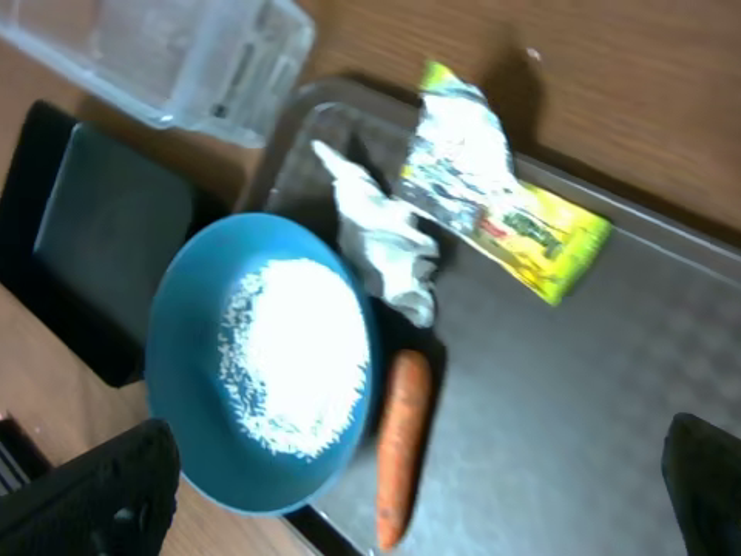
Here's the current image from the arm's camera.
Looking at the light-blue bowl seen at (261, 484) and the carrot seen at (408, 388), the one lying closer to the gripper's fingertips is the carrot.
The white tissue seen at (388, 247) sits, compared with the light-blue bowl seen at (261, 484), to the right in the photo.
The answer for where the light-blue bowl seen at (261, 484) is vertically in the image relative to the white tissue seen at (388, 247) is down.
